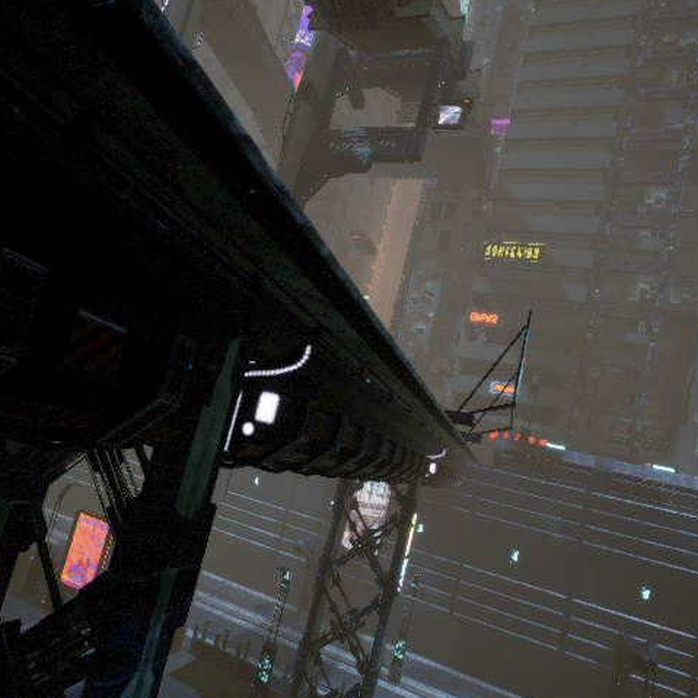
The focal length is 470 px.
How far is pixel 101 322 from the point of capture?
9.81 feet

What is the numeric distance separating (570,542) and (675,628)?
6257mm

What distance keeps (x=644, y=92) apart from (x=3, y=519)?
179 ft

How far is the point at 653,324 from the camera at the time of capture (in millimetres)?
37912

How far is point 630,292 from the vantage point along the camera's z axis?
135ft

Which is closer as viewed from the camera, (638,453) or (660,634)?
(660,634)

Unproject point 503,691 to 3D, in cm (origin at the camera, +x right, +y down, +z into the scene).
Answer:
(860, 1916, 2459)

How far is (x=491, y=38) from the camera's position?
51140 millimetres

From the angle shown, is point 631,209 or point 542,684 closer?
point 542,684

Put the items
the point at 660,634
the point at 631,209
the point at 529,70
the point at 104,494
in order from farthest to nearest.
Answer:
1. the point at 529,70
2. the point at 631,209
3. the point at 104,494
4. the point at 660,634

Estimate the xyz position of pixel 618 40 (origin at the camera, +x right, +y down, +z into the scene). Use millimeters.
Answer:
(23676, -26926, 45052)

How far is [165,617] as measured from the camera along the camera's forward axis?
14.6 ft

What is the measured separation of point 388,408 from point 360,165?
17556mm

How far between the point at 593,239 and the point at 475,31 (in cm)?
2675

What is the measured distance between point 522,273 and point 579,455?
18.8 meters

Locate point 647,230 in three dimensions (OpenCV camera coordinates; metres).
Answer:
(25.63, -9.88, 42.38)

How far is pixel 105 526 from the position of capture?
35944 mm

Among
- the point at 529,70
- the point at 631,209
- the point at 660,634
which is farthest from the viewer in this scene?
the point at 529,70

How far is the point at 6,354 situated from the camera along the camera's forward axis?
7.64 ft

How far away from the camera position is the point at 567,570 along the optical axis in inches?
1017

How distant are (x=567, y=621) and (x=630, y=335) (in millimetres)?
24813

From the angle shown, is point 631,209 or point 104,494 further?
point 631,209

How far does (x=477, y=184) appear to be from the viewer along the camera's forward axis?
4528 centimetres
